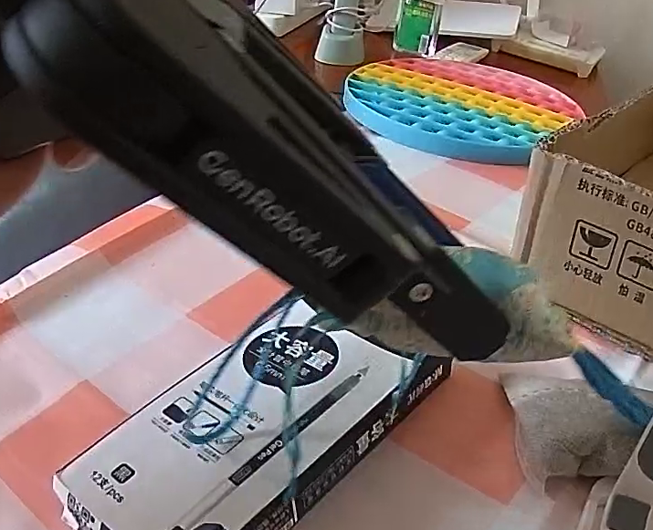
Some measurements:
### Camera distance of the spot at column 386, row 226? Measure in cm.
12.7 centimetres

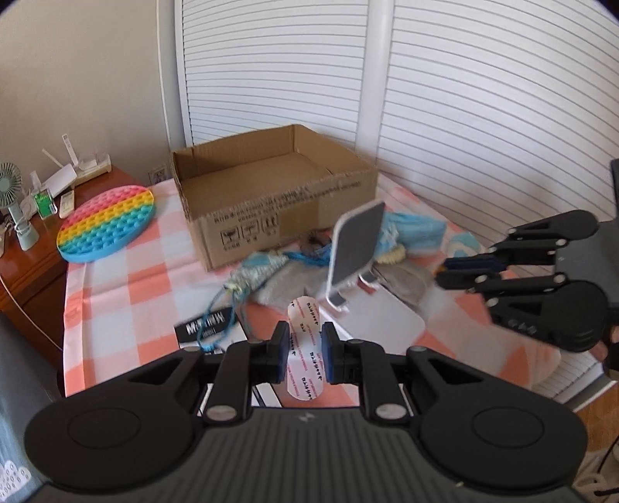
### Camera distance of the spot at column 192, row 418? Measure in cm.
5.5 centimetres

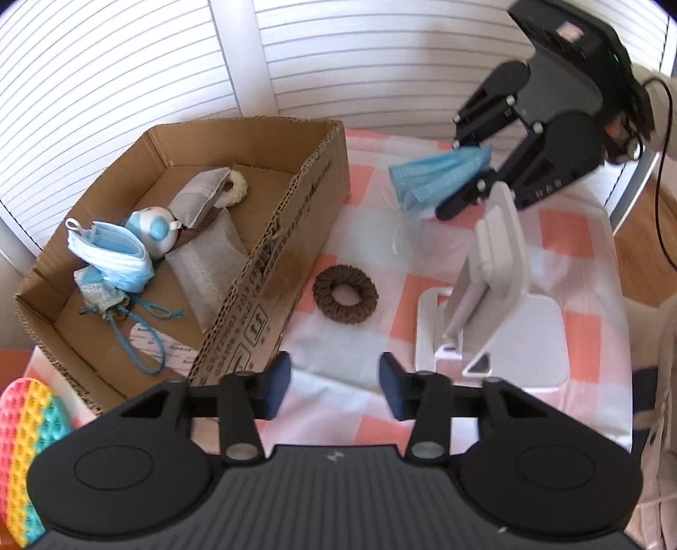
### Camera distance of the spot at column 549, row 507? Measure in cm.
3.5 centimetres

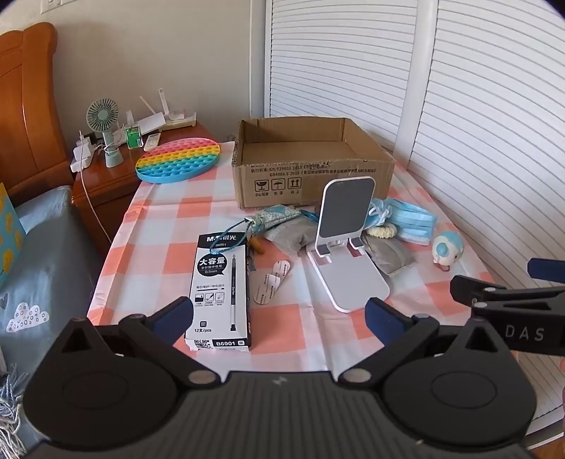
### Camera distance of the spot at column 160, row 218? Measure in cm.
39.5 centimetres

